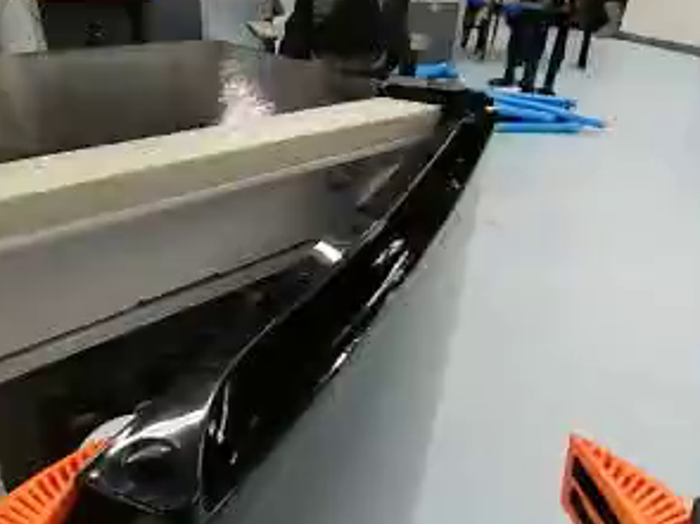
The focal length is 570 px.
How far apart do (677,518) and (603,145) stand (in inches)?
144.31

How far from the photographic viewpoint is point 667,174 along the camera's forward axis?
3.029m

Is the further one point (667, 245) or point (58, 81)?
point (667, 245)

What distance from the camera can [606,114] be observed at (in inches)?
162.51

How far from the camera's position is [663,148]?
3.464 metres

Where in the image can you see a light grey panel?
(112, 290)

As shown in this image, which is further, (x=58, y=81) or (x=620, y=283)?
(x=620, y=283)

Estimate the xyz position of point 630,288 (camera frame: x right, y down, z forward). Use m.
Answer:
(0.935, 0.094, 1.907)

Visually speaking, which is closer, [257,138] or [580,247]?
[257,138]

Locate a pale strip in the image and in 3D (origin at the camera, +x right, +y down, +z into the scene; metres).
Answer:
(88,195), at (-0.136, -0.034, 0.297)

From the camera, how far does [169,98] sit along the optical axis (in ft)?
1.456

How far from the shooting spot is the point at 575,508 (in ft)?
0.547

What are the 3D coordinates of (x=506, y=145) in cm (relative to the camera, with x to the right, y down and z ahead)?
(88.7, -64.2, 332.1)

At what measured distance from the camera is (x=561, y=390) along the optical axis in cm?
139.4

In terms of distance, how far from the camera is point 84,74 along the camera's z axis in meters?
0.486

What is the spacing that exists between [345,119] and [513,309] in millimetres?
1428

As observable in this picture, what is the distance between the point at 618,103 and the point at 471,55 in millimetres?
1567

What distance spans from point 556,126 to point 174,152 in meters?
3.626

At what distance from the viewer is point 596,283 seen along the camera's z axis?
192.0cm
